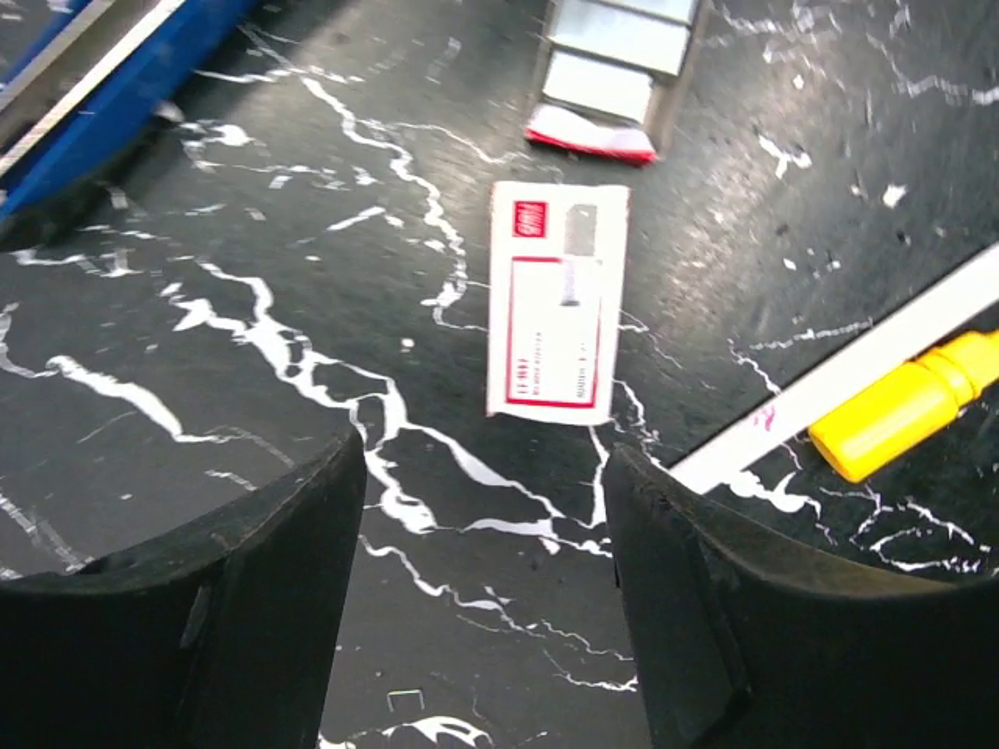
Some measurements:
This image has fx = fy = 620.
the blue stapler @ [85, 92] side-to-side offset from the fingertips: Left by 10.5 centimetres
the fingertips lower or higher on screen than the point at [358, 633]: Higher
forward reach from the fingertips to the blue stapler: 7.9 centimetres
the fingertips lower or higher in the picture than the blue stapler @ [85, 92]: Lower
